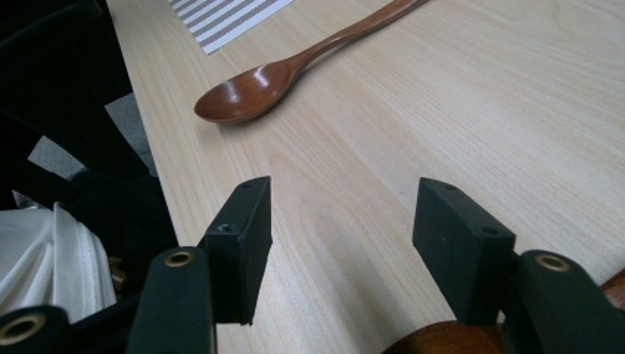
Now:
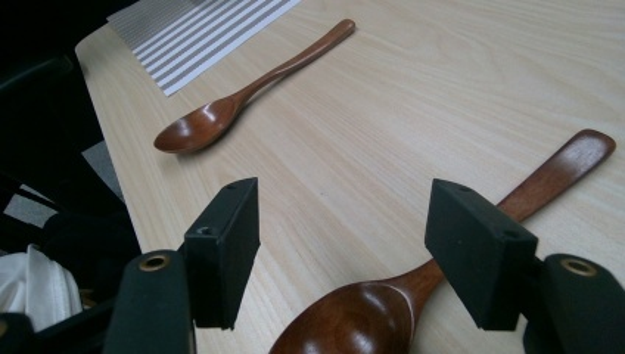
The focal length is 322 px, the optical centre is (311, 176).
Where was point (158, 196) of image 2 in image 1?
[196, 171]
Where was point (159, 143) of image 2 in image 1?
[201, 109]
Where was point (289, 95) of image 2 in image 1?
[356, 65]
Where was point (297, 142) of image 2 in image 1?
[366, 124]
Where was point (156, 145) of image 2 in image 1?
[197, 111]
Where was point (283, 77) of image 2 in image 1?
[348, 42]
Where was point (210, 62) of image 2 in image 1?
[257, 18]
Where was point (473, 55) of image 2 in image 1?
[609, 32]
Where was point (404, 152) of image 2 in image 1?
[510, 152]
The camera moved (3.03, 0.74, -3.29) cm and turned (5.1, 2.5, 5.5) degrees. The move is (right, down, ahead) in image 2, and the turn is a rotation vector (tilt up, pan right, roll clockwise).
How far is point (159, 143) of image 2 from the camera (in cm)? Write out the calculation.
In image 1: (201, 109)
Lens distortion: small
Corrected for the turn = (201, 109) rotated by (-5.1, -2.5, -5.5) degrees = (182, 149)
Shift in x = 182 - 159 = 23 px
Pixels from centre = 182 - 311 = -129 px
Depth = (focal length · move right - pixels from centre · move ahead) / shift = (322 · 3.03 - (-129) · (-3.29)) / 23 = (975.66 - 424.41) / 23 = 551.25 / 23 = 24.0 cm
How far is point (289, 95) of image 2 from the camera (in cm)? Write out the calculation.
In image 1: (356, 65)
Lens distortion: small
Corrected for the turn = (356, 65) rotated by (-5.1, -2.5, -5.5) degrees = (332, 94)
Shift in x = 332 - 289 = 43 px
Pixels from centre = 332 - 311 = 21 px
Depth = (focal length · move right - pixels from centre · move ahead) / shift = (322 · 3.03 - 21 · (-3.29)) / 43 = (975.66 - (-69.09)) / 43 = 1044.75 / 43 = 24.3 cm
